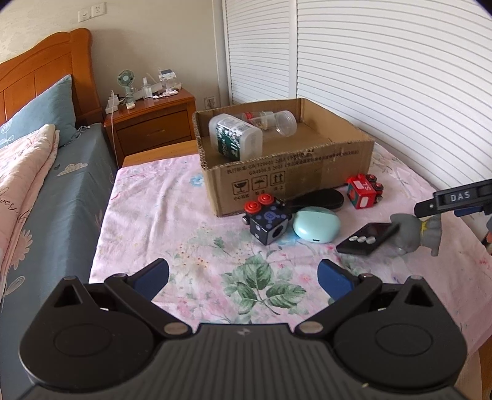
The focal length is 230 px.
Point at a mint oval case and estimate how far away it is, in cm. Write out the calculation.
Position in the image: (317, 225)
Opposite edges: (293, 220), (340, 229)
Span in pixels = √((340 - 293)² + (229 - 220)²) = 48 px
Actual span ≈ 5.7 cm
Distance = focal length · actual span / span in pixels = 230 · 5.7 / 48 = 27.3 cm
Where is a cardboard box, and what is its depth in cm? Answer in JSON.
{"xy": [347, 154], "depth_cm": 29.2}
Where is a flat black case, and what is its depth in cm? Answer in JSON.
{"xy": [320, 198], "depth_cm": 30.2}
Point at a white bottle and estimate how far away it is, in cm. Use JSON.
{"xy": [235, 140], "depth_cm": 32.6}
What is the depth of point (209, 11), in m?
1.085
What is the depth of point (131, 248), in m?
0.272
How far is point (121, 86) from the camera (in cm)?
110.8
